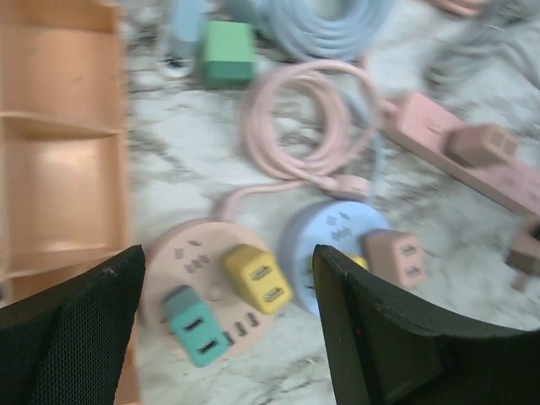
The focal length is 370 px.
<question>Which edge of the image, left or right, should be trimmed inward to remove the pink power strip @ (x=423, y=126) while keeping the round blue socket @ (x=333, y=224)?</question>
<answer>Right</answer>
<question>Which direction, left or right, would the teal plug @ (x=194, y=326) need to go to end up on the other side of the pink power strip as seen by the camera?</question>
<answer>Right</answer>
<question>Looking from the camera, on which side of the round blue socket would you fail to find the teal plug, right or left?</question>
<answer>Right</answer>
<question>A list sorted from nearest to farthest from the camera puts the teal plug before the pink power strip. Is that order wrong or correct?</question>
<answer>Correct</answer>
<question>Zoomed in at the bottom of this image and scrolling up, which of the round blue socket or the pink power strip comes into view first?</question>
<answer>The round blue socket</answer>
